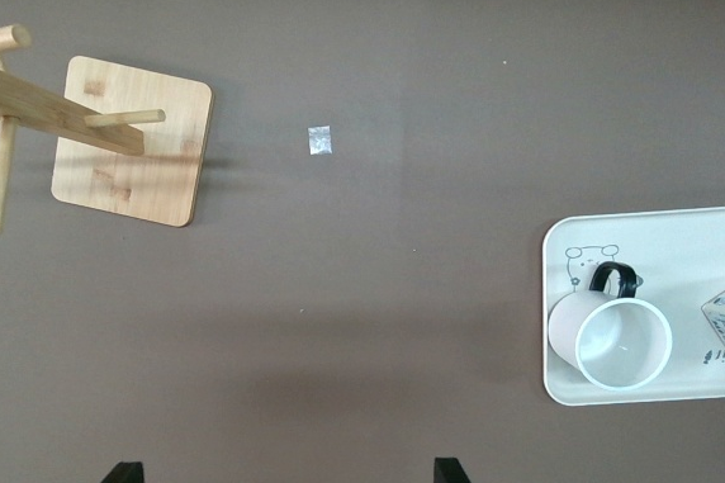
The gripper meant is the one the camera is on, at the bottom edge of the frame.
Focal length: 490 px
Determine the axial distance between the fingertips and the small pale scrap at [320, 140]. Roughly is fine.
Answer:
39 cm
